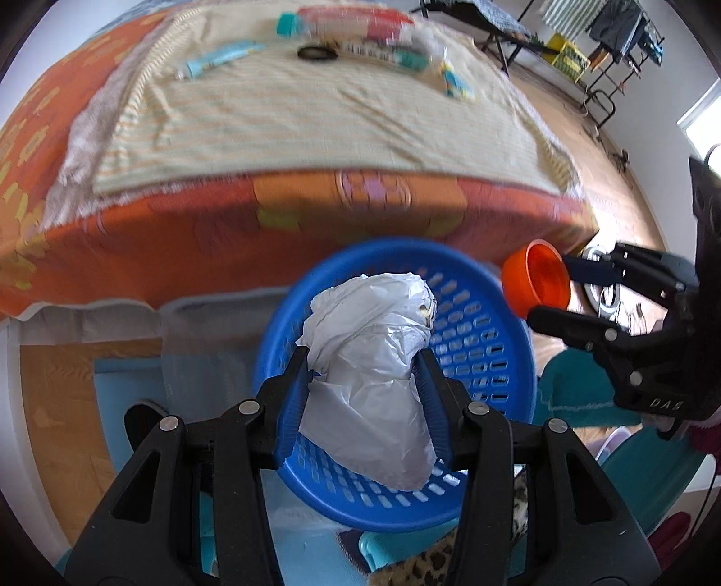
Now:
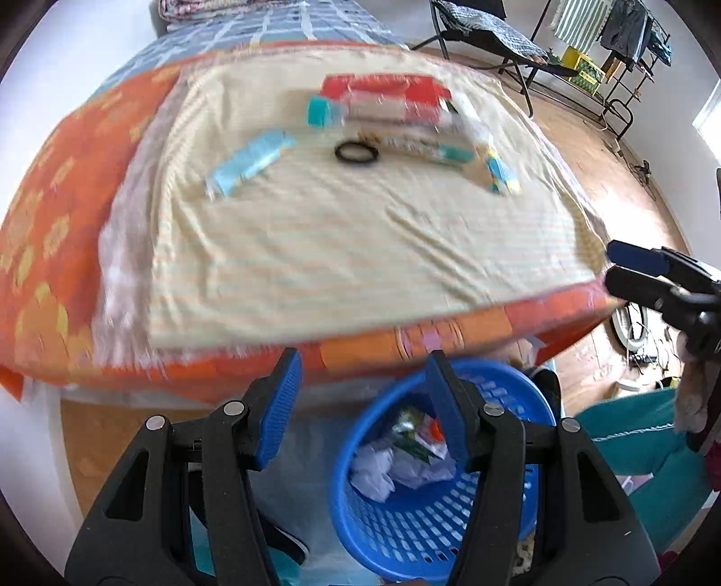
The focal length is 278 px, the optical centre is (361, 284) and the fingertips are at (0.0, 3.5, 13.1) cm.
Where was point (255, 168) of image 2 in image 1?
[223, 59]
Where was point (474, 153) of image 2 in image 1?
[429, 62]
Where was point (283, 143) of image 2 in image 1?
[252, 46]
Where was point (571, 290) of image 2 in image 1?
[533, 193]
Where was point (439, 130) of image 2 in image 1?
[396, 42]
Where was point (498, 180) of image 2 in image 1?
[453, 87]
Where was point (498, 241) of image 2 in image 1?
[450, 130]
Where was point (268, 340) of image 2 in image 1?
[204, 173]
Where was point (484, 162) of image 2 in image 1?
[440, 73]
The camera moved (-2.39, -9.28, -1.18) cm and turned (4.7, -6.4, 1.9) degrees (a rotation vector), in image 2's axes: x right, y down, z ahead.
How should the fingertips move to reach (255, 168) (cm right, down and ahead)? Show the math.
Same point in image 1: (223, 59)
Lens distortion: too large to triangulate
Depth by eye ~ 21.9 cm
Right of the camera ~ -9.4 cm
Down from the camera ~ -10.3 cm
Offset = (right, down, depth) - fingertips = (-9.4, -10.3, 21.9) - (0.0, 3.5, 13.1) = (-9.4, -13.8, 8.8) cm
Between the fingers? no
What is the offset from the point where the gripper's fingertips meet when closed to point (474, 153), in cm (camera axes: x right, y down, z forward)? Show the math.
Same point in image 1: (429, 62)
Lens distortion: too large to triangulate
Depth by eye ~ 25.2 cm
Right of the camera ~ 11.9 cm
Down from the camera ~ -13.8 cm
Offset = (right, down, depth) - fingertips = (11.9, -13.8, 25.2) - (0.0, 3.5, 13.1) = (11.9, -17.3, 12.1) cm
Between the fingers? no
